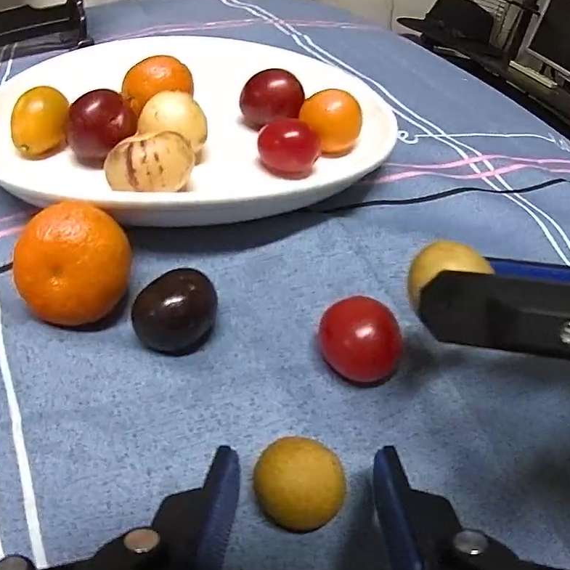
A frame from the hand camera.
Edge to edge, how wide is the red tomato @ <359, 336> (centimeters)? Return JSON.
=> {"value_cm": 2.8}
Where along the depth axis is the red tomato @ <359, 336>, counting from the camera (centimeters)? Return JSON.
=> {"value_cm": 14.6}
